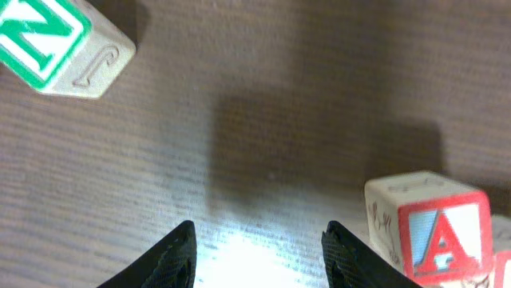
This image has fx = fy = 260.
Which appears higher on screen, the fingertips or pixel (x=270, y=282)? The fingertips.
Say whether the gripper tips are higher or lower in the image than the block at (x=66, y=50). Lower.
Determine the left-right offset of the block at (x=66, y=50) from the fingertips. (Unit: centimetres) Left by 6.0 centimetres.
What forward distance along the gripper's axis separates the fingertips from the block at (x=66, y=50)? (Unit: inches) Approx. 0.6 inches.
